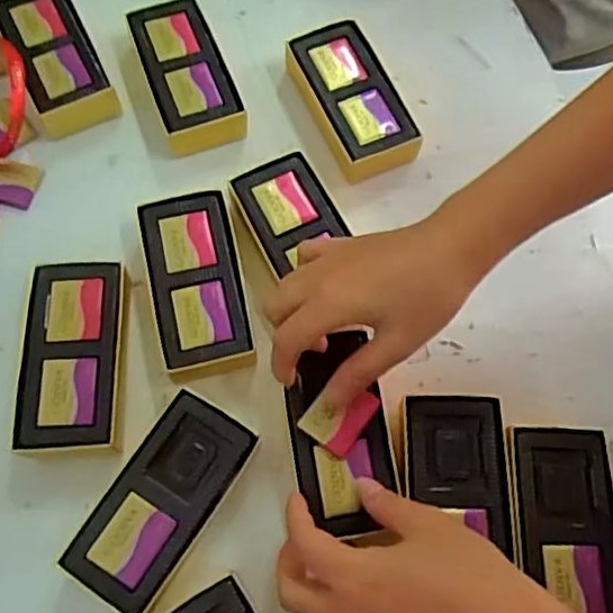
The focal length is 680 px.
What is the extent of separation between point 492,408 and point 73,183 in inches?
12.43

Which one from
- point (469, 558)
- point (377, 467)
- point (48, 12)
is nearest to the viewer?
point (469, 558)

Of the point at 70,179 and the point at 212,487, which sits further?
the point at 70,179

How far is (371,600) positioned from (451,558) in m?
0.041

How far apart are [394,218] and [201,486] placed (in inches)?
8.67

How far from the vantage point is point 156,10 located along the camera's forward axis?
0.488 m

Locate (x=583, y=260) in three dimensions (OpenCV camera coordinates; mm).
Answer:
(190, -32, 464)

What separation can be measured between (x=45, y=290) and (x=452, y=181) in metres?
0.284

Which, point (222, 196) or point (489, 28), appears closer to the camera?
point (222, 196)

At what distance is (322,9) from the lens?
20.89 inches

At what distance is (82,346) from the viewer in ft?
1.311

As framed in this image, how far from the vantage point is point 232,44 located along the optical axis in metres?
0.513

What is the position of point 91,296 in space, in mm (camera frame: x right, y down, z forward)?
(-131, -6, 413)

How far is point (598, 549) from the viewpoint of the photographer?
371 millimetres

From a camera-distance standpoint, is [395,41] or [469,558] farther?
[395,41]

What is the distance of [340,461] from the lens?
0.382m

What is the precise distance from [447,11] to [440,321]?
1.006ft

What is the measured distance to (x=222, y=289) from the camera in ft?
1.369

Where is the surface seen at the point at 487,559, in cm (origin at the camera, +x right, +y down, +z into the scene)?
(8.2, 11.4, 31.2)

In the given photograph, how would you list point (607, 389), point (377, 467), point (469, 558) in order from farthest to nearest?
point (607, 389)
point (377, 467)
point (469, 558)

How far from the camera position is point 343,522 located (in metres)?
0.372

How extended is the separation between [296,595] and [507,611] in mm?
100

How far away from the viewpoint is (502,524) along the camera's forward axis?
1.238ft
